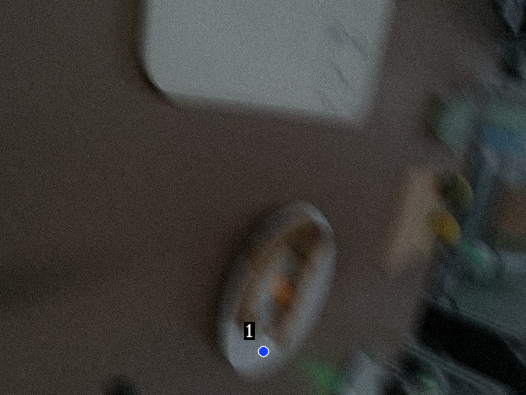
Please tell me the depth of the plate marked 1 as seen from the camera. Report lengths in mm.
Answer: 552
